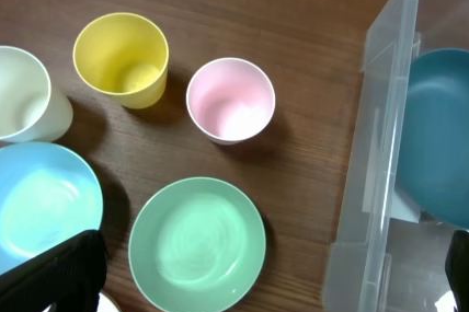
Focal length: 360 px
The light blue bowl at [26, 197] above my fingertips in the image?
yes

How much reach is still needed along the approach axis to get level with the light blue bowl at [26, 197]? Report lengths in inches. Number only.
7.7

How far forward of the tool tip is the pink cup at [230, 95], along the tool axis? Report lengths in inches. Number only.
11.2

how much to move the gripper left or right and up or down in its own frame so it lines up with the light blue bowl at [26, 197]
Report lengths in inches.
9.4 to the left; 5.4 down

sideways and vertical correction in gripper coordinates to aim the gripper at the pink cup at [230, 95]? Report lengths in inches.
2.1 to the left; 2.8 down

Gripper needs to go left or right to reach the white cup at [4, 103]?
left

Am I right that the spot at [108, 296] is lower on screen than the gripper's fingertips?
yes

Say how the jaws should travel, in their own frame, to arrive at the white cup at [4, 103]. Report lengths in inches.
10.1 to the left; 2.2 down; 9.1 forward

